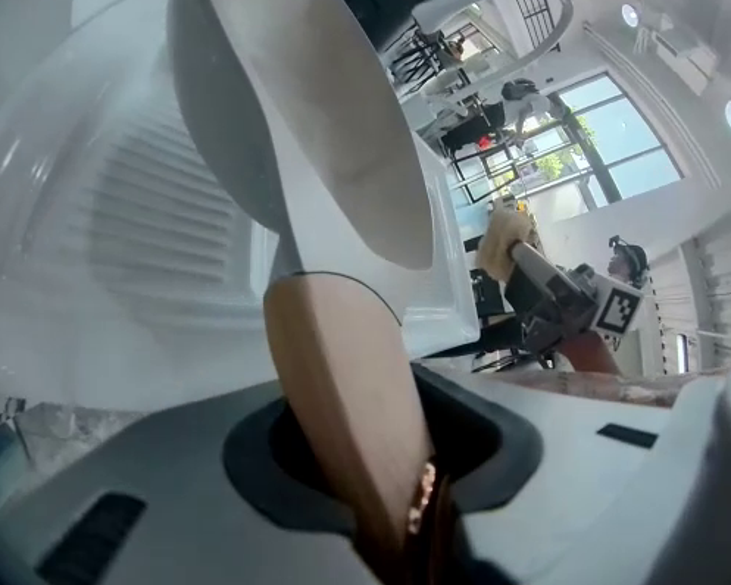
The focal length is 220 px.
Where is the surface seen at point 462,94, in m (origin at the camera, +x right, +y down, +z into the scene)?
(0.156, -0.322, 0.256)

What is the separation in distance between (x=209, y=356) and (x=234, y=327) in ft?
0.105

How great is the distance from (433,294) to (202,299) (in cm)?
37.5

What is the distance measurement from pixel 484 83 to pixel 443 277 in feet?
1.244

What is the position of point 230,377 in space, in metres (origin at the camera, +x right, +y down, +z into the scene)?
(-0.111, 0.072, 0.168)

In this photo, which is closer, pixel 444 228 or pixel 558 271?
pixel 558 271

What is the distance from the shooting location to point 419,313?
38.5cm

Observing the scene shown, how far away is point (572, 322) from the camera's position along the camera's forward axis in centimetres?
19.9

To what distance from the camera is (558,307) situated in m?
0.217

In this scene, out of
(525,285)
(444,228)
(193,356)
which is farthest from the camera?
(444,228)

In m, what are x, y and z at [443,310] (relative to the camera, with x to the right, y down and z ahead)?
(0.157, 0.040, 0.435)

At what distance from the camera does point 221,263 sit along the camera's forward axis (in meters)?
0.182

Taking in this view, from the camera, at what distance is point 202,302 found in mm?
165

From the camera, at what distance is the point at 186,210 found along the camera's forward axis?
0.532 feet

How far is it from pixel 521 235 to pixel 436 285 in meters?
0.230

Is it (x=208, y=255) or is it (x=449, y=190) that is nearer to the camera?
(x=208, y=255)

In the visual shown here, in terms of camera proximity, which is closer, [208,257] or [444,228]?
[208,257]

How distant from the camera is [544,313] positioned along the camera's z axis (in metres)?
0.239

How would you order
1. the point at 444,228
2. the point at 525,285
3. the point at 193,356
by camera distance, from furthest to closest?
the point at 444,228 > the point at 525,285 > the point at 193,356

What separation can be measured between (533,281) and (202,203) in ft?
1.186

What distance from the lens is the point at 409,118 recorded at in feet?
0.994

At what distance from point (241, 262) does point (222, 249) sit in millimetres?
21

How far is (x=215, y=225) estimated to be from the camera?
0.594 ft
